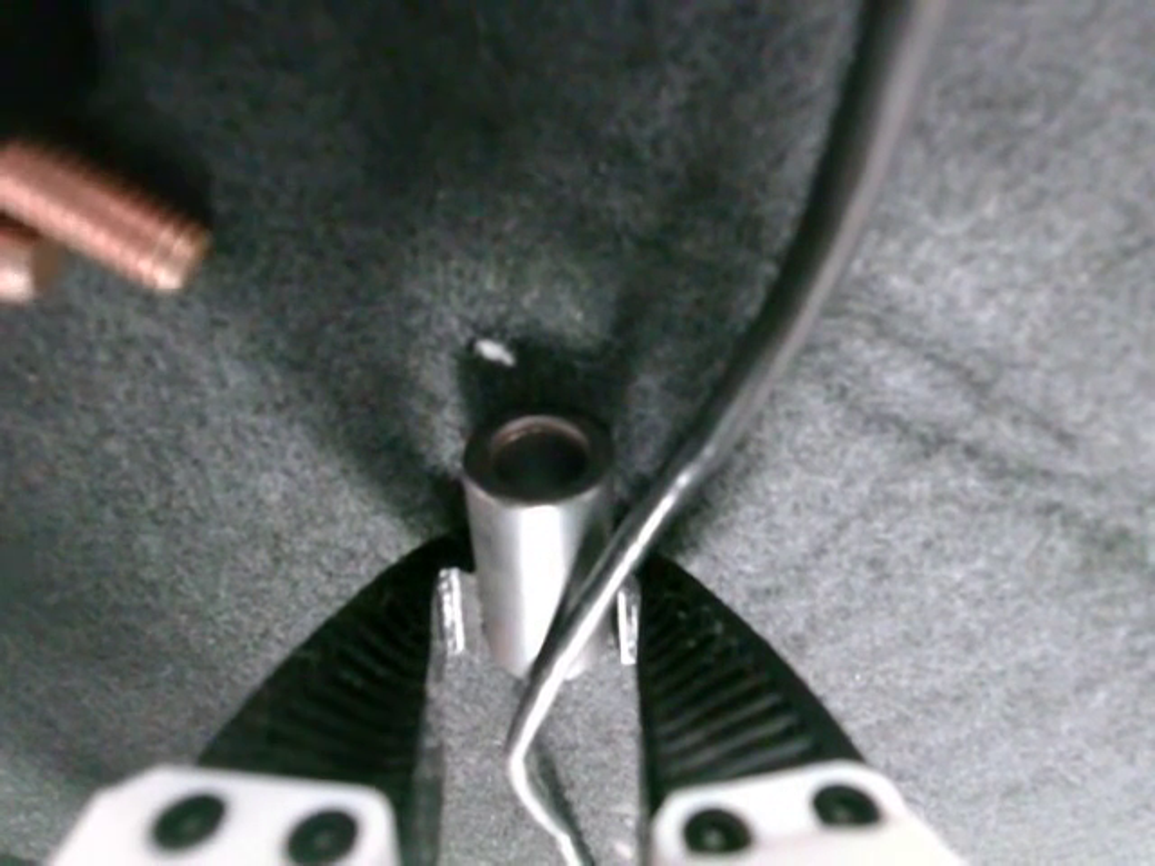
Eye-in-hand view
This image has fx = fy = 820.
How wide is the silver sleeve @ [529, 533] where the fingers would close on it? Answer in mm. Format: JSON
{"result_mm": 18}
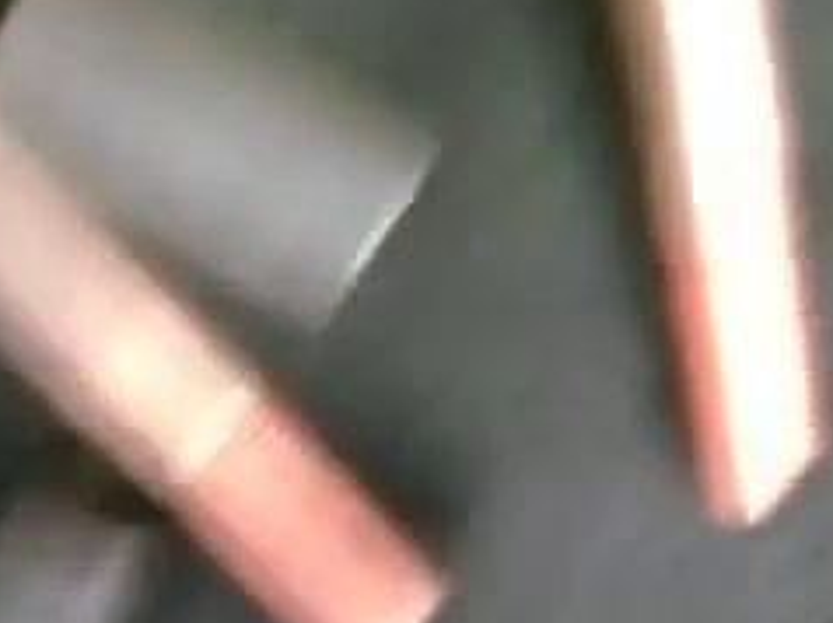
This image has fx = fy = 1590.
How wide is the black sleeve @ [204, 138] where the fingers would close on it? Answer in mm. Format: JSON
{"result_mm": 19}
